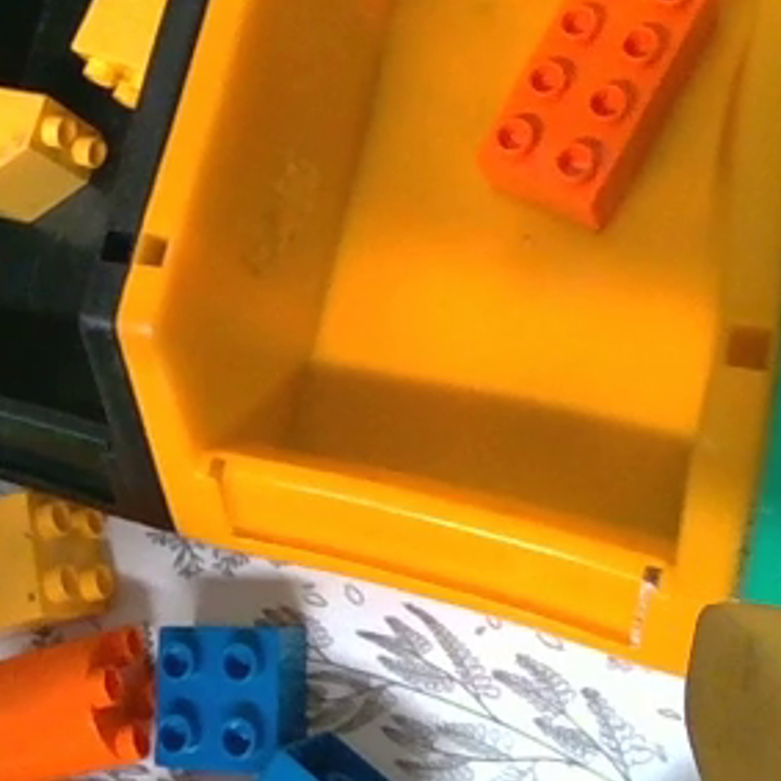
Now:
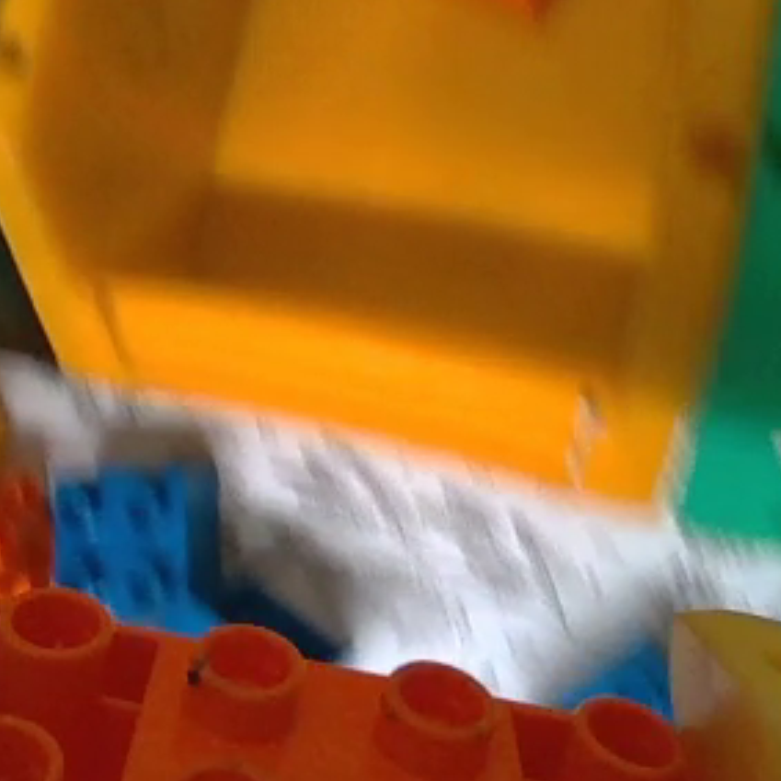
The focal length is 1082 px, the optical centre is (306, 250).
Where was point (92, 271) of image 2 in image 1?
[208, 439]
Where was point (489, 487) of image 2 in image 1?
[559, 655]
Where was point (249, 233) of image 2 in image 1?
[342, 412]
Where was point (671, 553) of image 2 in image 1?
hidden
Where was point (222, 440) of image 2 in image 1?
[312, 602]
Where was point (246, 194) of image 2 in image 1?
[341, 378]
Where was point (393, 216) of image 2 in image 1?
[471, 401]
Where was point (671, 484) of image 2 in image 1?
hidden
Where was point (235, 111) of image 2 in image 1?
[333, 304]
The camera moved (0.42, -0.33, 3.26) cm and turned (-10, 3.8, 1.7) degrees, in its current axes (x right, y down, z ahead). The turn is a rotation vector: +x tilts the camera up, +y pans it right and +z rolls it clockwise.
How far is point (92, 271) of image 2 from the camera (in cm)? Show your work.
Same point in image 1: (208, 439)
Lens distortion: small
With the camera's turn undone = (208, 439) rotated by (10, -3.8, -1.7) degrees = (140, 253)
Shift in x = 140 - 92 = 48 px
Pixels from centre = 140 - 306 = -166 px
Depth = (focal length * move right - pixels from centre * move ahead) / shift = (1082 * 0.42 - (-166) * 3.26) / 48 = (454.44 - (-541.16)) / 48 = 995.6 / 48 = 20.7 cm
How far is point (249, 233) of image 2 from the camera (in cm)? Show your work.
Same point in image 1: (342, 412)
Lens distortion: small
With the camera's turn undone = (342, 412) rotated by (10, -3.8, -1.7) degrees = (272, 222)
Shift in x = 272 - 249 = 23 px
Pixels from centre = 272 - 306 = -34 px
Depth = (focal length * move right - pixels from centre * move ahead) / shift = (1082 * 0.42 - (-34) * 3.26) / 23 = (454.44 - (-110.84)) / 23 = 565.28 / 23 = 24.6 cm
